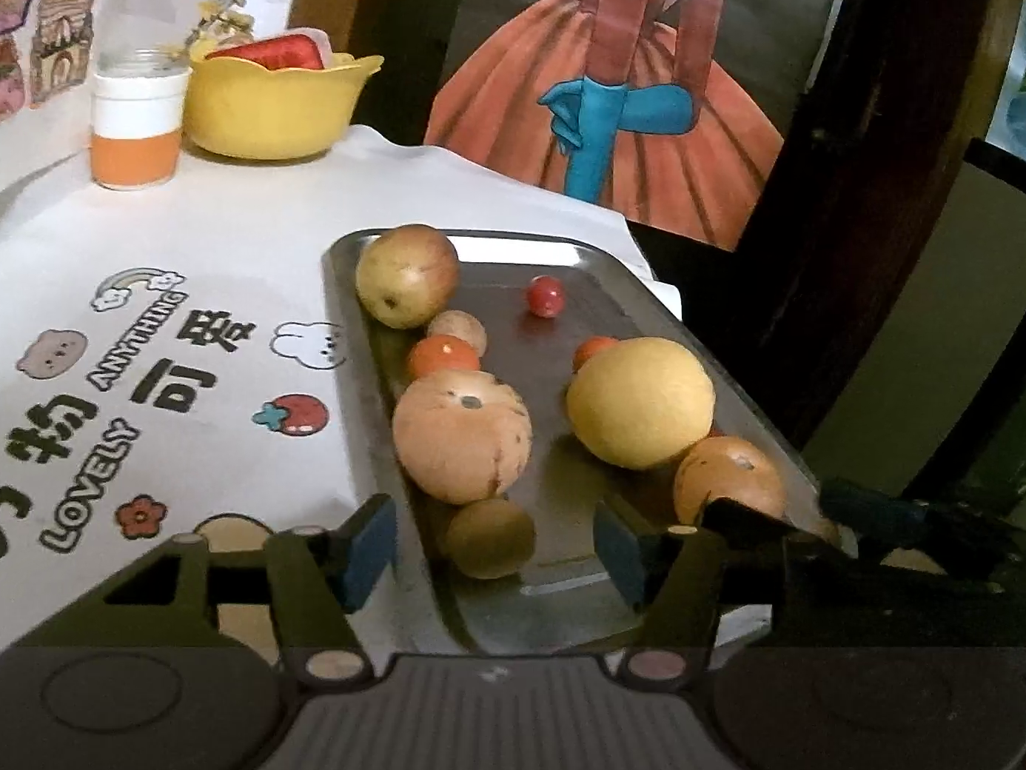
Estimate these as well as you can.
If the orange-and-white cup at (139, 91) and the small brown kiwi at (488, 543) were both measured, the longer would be the orange-and-white cup.
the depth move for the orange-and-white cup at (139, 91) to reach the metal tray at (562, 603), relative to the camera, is closer
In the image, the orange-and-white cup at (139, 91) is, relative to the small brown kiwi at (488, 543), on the left.
